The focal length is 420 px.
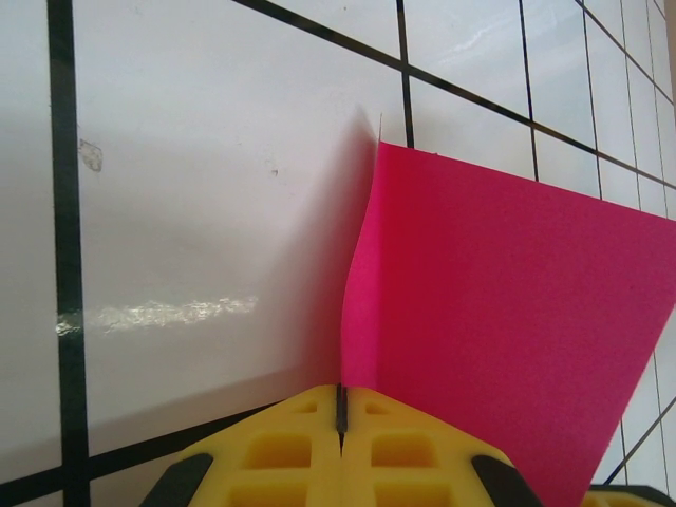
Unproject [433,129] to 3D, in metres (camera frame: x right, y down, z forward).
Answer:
(0.035, -0.046, 0.150)

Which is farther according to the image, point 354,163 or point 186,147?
point 354,163

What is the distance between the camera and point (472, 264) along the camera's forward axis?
10.5 centimetres

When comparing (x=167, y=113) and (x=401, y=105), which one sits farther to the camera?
(x=401, y=105)

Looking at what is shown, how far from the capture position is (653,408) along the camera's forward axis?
32.0 centimetres

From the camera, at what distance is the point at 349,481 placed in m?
0.06

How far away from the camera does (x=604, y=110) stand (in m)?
0.29

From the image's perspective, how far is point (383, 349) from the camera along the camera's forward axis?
11.2 cm

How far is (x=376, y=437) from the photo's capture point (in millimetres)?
71

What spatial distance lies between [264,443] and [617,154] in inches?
13.39

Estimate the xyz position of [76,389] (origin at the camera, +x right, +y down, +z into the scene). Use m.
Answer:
(-0.045, 0.023, 0.072)

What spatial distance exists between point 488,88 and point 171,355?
0.17m

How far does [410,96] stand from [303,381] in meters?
0.10

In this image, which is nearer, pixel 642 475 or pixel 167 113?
pixel 167 113

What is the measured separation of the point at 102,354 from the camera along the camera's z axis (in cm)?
7.5

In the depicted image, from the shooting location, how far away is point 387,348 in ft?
0.37

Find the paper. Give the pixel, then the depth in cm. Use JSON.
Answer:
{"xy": [507, 317], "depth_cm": 10.1}

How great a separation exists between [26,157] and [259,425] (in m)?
0.06
